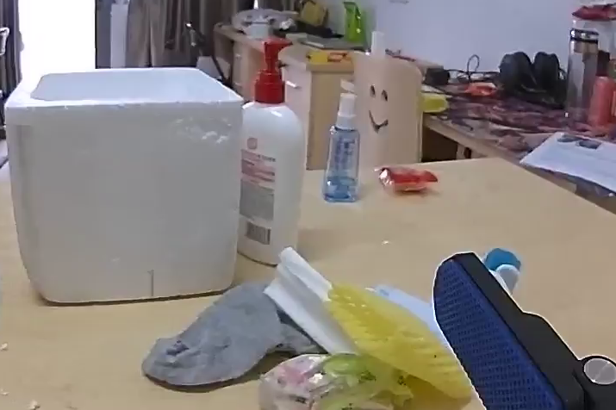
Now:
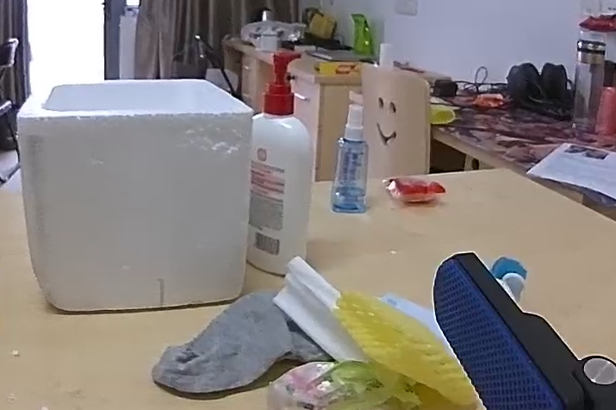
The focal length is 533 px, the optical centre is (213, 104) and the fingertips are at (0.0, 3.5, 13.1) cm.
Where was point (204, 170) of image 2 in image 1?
[193, 159]
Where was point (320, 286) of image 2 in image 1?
[312, 277]
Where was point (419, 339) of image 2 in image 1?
[412, 332]
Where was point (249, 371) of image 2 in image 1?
[240, 364]
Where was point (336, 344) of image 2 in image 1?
[328, 337]
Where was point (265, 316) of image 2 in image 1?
[256, 307]
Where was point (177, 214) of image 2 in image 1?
[166, 204]
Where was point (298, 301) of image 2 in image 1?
[289, 293]
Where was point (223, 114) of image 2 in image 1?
[213, 103]
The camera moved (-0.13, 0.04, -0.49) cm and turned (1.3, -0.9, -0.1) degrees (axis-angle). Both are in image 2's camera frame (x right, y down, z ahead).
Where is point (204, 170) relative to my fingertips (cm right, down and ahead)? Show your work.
Same point in image 1: (193, 159)
Lens distortion: small
With the camera's turn undone = (193, 159) rotated by (-1.3, 0.9, 0.1) degrees = (201, 171)
Parallax in x = 201 − 204 = -3 px, too small to triangulate
Estimated depth ≈ 39.0 cm
Right of the camera = (x − centre x) × depth / focal length = (204 − 213) × 39.0 / 533 = -0.7 cm
Down from the camera = (y − centre y) × depth / focal length = (170 − 104) × 39.0 / 533 = 4.8 cm
From the fingertips = (right, down, depth) − fingertips = (-0.7, 4.8, 39.0) − (0.0, 3.5, 13.1) = (-0.7, 1.3, 25.9) cm
Between the fingers? no
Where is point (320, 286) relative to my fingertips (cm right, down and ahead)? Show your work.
Same point in image 1: (312, 277)
Lens distortion: small
With the camera's turn undone = (312, 277) rotated by (-1.3, 0.9, 0.1) degrees = (321, 291)
Parallax in y = 291 − 286 = 5 px, too small to triangulate
Estimated depth ≈ 33.4 cm
Right of the camera ≈ 7.1 cm
Down from the camera ≈ 12.1 cm
From the fingertips = (right, down, depth) − fingertips = (7.1, 12.1, 33.4) − (0.0, 3.5, 13.1) = (7.1, 8.6, 20.3) cm
Between the fingers? no
